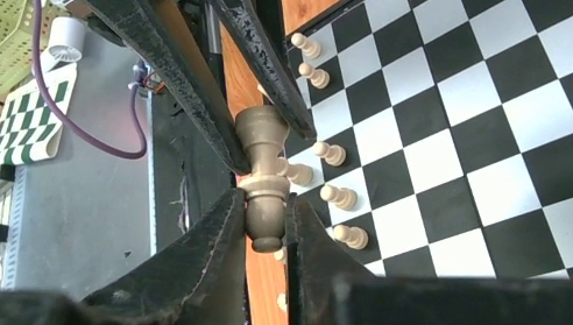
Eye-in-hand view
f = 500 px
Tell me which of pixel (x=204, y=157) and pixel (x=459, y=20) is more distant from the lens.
Probably pixel (x=204, y=157).
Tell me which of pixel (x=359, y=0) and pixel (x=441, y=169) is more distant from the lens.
Probably pixel (x=359, y=0).
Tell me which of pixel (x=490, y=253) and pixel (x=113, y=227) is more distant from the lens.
Probably pixel (x=113, y=227).
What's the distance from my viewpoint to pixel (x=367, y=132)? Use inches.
Looks like 15.0 in.
